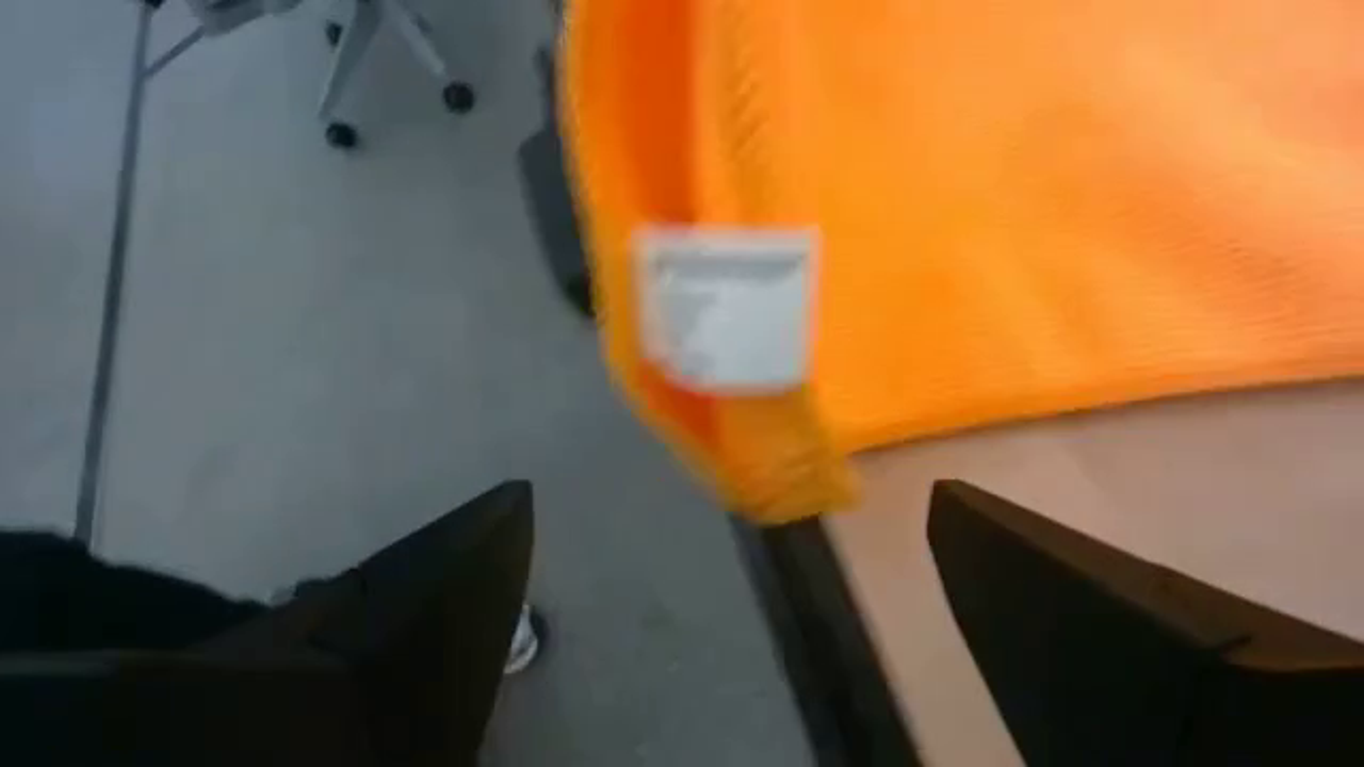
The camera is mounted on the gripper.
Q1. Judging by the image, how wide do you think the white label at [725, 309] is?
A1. 2.3 cm.

